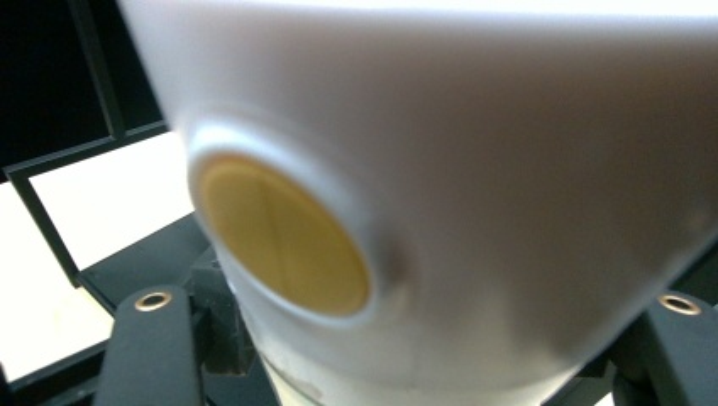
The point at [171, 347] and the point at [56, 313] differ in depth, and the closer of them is the point at [171, 347].
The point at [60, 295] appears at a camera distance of 348mm.
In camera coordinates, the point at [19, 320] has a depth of 325mm.
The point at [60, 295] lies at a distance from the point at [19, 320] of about 33mm.
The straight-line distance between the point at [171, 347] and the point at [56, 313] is 373mm.
